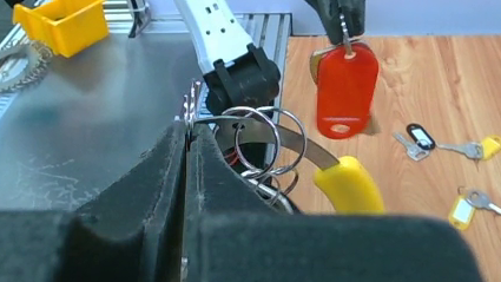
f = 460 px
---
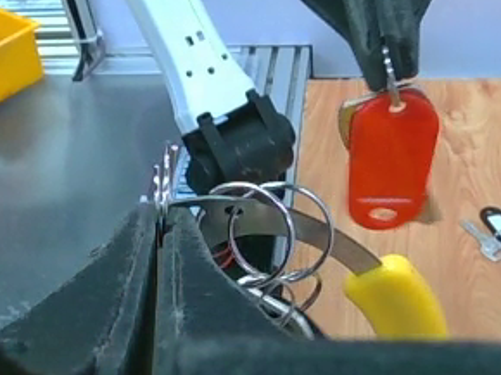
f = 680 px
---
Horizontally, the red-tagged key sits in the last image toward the right.
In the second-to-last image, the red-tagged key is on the right.
